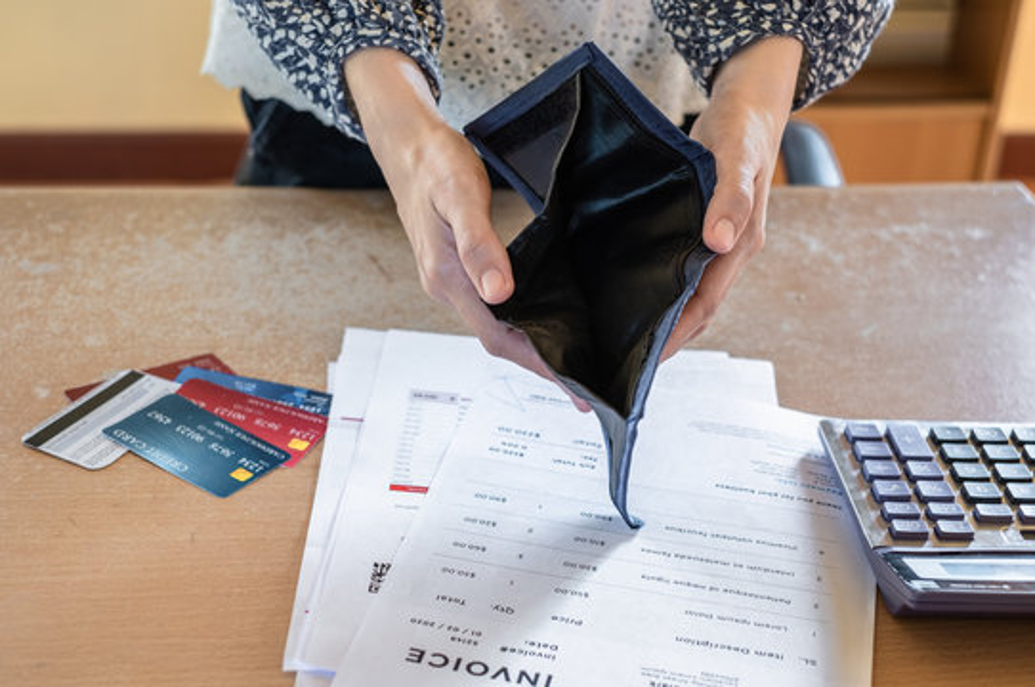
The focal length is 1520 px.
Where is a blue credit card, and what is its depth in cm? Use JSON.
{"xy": [195, 445], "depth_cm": 66.8}
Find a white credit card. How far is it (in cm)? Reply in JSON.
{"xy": [94, 418], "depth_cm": 67.9}
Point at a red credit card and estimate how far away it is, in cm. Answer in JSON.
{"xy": [167, 371], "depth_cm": 71.5}
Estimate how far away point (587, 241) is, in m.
0.653
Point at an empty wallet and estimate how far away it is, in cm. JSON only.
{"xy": [598, 235], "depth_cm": 65.0}
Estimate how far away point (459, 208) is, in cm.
62.3
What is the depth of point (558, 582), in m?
0.601
